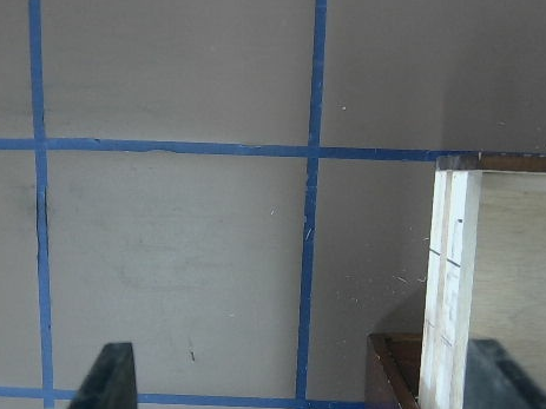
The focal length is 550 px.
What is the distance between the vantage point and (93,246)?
49.4 cm

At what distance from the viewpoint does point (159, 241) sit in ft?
1.62

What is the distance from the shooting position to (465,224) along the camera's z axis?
321 mm

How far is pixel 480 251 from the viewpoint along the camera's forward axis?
373 mm

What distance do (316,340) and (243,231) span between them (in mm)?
122

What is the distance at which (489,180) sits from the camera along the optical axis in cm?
37.0

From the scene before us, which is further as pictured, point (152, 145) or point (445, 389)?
point (152, 145)

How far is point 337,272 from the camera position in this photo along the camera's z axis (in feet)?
1.63

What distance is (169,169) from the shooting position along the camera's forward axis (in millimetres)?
483

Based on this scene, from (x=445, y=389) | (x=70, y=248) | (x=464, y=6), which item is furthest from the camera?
(x=70, y=248)

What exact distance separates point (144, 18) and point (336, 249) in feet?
0.85

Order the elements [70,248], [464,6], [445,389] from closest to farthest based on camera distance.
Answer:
[445,389], [464,6], [70,248]

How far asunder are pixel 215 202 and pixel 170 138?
6.8 centimetres

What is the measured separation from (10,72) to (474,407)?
0.46m

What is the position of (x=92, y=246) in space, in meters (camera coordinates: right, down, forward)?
(-0.163, 0.038, 0.494)

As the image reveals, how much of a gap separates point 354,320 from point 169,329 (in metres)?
0.17

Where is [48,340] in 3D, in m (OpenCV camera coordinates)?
(-0.209, 0.126, 0.507)

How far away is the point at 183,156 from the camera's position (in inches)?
18.96

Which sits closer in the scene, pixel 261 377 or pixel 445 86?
pixel 445 86

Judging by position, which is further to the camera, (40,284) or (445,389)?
(40,284)

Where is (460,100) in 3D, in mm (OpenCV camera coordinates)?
(160, -88, 475)

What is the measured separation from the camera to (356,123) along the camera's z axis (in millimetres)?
478

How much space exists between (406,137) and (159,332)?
283 millimetres
